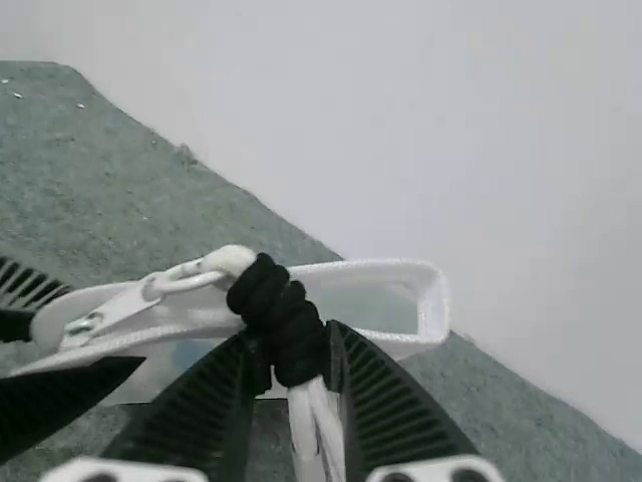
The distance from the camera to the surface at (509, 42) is 36.5 centimeters.
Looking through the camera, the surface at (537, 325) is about 45.1 centimeters away.
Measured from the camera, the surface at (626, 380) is 43.6 centimeters away.
